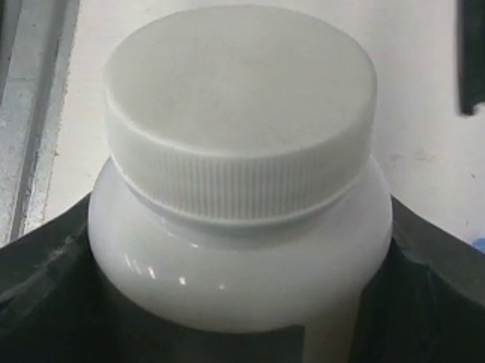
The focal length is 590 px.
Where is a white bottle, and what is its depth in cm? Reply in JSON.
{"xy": [240, 218], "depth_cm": 7.6}
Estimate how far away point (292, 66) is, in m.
0.084
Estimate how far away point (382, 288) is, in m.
0.095
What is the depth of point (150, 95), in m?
0.079
